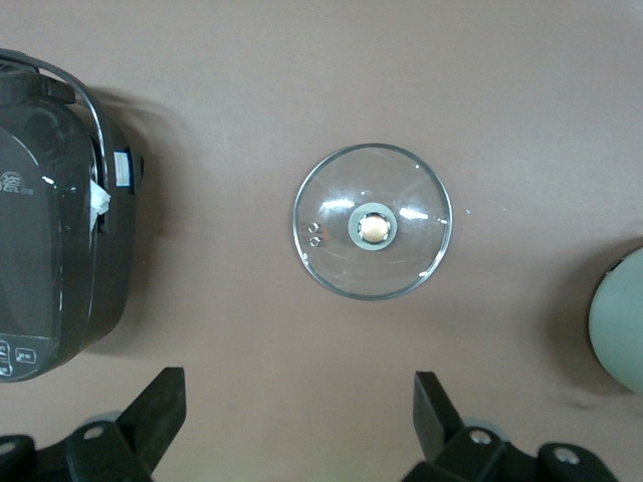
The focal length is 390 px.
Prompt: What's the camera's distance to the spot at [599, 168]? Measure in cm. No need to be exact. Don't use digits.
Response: fifty-eight centimetres

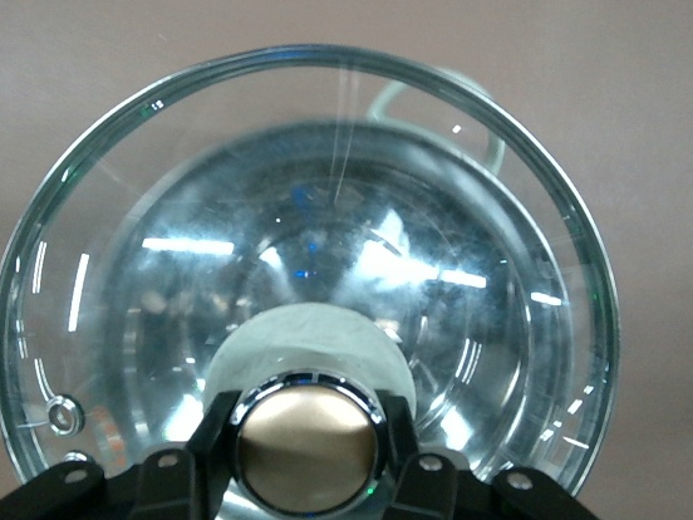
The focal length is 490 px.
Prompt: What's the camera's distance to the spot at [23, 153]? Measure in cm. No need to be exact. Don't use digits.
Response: thirty-four centimetres

